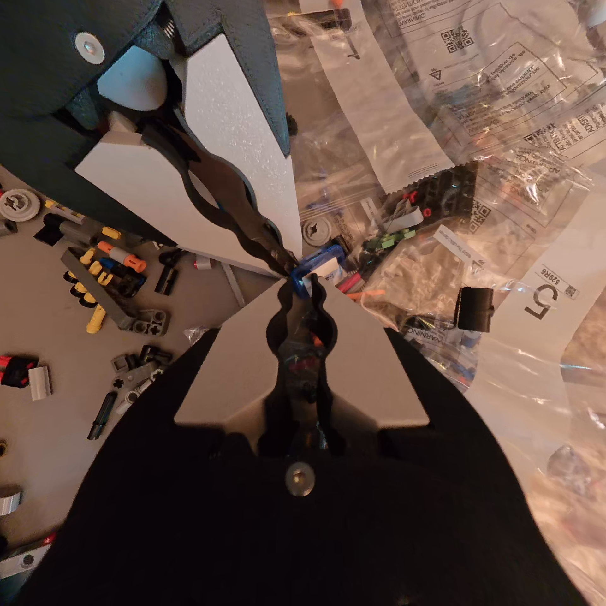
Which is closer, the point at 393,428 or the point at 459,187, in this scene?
the point at 393,428

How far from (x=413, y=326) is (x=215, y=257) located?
4.44 inches

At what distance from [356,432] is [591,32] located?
1.301ft

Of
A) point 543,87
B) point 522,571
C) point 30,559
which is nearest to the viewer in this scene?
point 522,571

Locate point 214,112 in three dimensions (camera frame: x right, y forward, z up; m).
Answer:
(-0.030, 0.087, 0.065)

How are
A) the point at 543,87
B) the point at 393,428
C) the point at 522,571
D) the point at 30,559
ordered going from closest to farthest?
the point at 522,571 → the point at 393,428 → the point at 30,559 → the point at 543,87

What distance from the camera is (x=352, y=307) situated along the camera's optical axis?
0.345 feet

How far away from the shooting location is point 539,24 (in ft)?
0.658

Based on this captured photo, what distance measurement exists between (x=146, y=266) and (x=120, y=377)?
0.209ft

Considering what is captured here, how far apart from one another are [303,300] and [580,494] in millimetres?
189

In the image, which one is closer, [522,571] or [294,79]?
[522,571]

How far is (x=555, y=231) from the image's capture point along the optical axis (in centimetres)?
14.1

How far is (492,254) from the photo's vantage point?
5.63 inches

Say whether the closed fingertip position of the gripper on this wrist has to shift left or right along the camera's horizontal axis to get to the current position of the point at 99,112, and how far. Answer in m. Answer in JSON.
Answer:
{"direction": "left", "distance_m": 0.065}

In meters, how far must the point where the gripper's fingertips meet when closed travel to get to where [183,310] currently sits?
0.075

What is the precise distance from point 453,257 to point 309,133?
12.1 centimetres

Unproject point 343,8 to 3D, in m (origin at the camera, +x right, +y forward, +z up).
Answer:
(0.027, 0.170, 0.197)

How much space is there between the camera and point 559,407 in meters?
0.124

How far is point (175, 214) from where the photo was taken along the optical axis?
105 millimetres

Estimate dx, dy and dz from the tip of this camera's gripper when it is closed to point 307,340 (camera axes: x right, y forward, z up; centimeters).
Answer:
(0.2, 0.4, -3.8)

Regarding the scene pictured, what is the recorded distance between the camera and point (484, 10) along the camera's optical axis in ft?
0.564

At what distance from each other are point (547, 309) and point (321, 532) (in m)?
0.174

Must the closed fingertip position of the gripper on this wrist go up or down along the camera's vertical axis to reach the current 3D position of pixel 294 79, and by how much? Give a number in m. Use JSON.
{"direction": "up", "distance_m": 0.135}

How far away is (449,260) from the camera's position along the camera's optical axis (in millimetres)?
143

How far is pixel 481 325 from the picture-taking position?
137 mm

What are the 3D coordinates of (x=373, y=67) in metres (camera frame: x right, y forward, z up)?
(0.047, 0.169, 0.157)

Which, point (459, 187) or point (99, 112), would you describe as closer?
point (99, 112)
